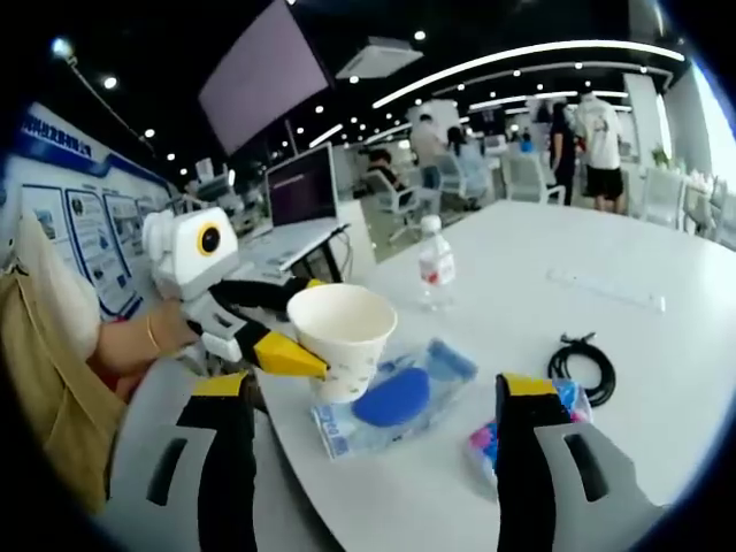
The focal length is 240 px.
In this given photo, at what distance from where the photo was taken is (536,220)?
27.80 inches

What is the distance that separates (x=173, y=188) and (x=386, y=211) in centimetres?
420.2

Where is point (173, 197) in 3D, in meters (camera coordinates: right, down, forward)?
(-3.732, -1.384, 3.259)

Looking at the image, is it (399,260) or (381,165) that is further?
(381,165)

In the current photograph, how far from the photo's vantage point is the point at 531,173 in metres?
1.748

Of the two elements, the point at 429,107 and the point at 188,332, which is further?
the point at 429,107

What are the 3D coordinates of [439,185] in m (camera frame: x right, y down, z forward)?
(0.863, -1.108, 2.942)

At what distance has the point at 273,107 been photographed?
535mm

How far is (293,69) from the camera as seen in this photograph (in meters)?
0.429

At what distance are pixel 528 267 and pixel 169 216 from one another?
0.622m

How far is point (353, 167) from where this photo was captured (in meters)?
4.625

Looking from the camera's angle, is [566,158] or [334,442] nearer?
[334,442]

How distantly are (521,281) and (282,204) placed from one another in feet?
2.500

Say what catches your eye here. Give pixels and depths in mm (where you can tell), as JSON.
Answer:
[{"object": "coiled black cable", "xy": [581, 363]}, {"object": "plastic water bottle", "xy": [434, 266]}, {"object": "blue packet", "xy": [487, 443], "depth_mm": 189}]

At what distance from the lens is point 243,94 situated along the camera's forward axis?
53.3cm

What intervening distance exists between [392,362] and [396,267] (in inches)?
13.77

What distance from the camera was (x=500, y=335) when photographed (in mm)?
338

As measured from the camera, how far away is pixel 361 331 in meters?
0.168
